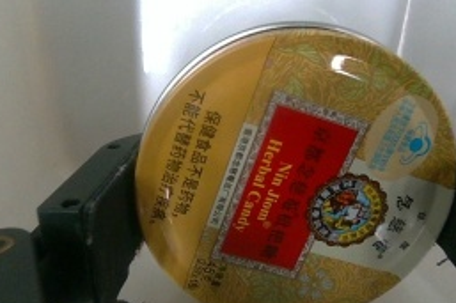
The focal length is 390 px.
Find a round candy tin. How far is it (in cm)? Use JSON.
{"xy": [295, 174], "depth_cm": 8.1}
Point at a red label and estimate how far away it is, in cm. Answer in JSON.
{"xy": [304, 153], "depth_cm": 7.9}
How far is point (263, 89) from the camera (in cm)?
7.4
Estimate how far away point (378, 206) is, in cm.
8.4
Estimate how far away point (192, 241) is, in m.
0.085
